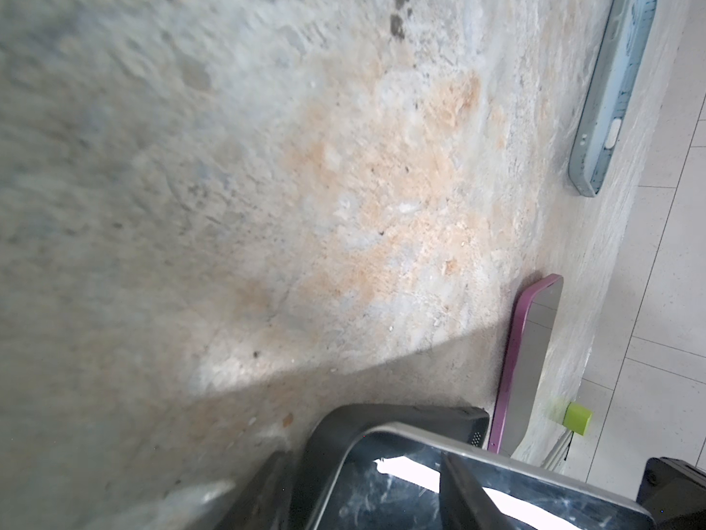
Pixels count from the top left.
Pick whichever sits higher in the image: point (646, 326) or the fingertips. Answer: In the image, point (646, 326) appears higher than the fingertips.
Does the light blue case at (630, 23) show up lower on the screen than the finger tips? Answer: No.
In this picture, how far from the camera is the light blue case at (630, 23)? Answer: Roughly 22.3 cm.
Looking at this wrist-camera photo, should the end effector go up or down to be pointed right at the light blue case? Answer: The answer is up.
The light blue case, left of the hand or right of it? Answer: Looks like right.
